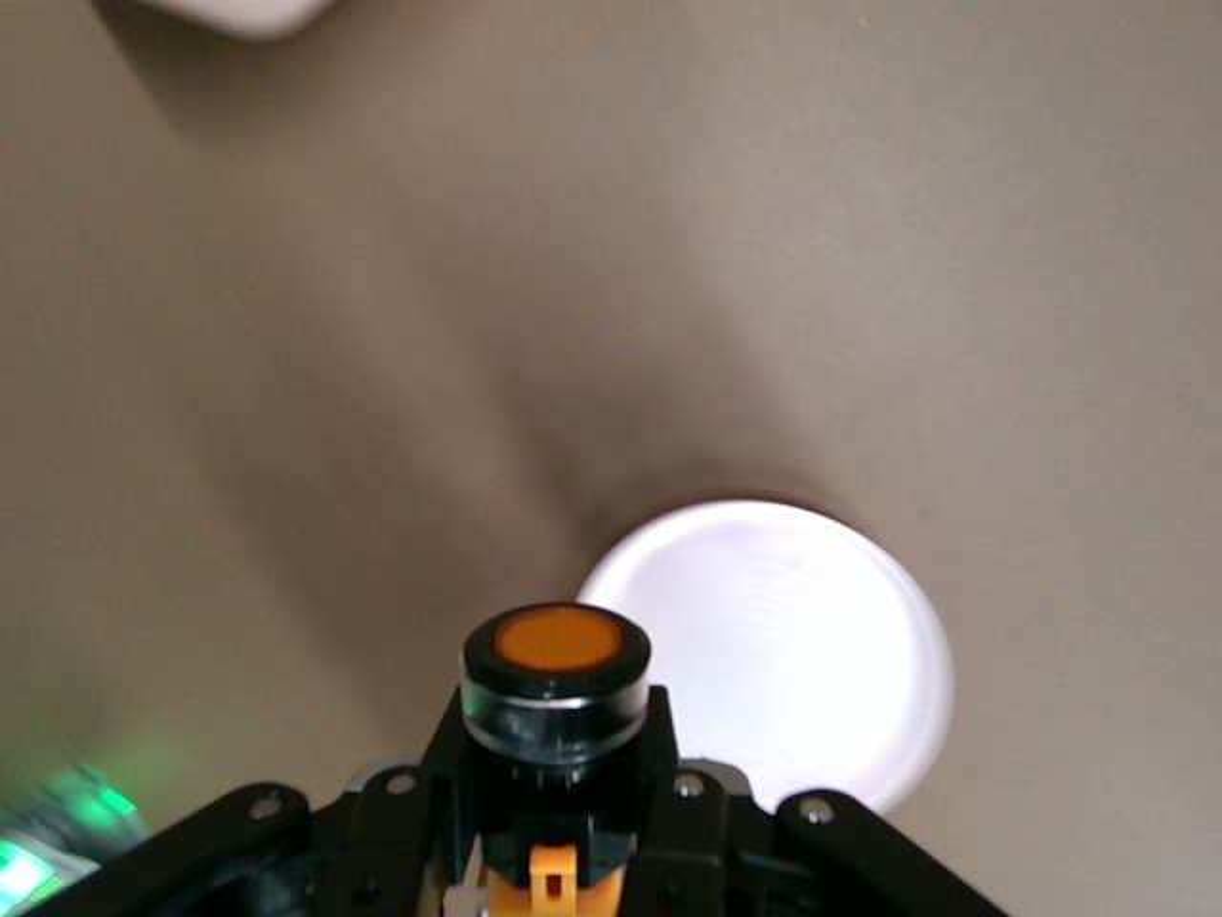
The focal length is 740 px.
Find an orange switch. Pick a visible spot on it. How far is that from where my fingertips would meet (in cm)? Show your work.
Where the fingertips would meet: pixel (566, 731), depth: about 16.4 cm
Orange switch: pixel (558, 696), depth: about 12.1 cm
Ahead = object depth - fingertip depth = 12.1 - 16.4 = -4.3 cm
Right of the fingertips: about 0.1 cm
Down from the fingertips: about -2.1 cm
Distance = sqrt(ahead^2 + right^2 + down^2) = sqrt((-4.3)^2 + 0.1^2 + (-2.1)^2) = 4.8 cm
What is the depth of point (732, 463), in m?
0.37
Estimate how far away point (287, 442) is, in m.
0.42
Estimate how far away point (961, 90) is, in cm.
31.9
